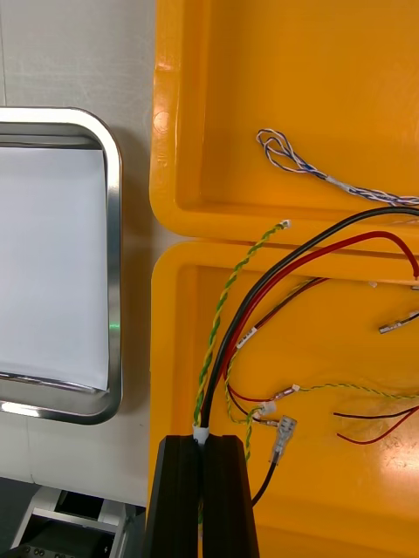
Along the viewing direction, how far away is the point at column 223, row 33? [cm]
The camera is 23.9 cm from the point at column 223, row 33.
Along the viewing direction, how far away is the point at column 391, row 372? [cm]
The camera is 27.7 cm from the point at column 391, row 372.
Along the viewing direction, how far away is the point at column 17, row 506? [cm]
The camera is 63.6 cm from the point at column 17, row 506.
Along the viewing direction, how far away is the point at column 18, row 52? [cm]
The camera is 26.6 cm from the point at column 18, row 52.
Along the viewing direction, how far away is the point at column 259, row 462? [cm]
The camera is 31.6 cm from the point at column 259, row 462.
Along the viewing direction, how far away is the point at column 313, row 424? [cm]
The camera is 29.9 cm from the point at column 313, row 424.
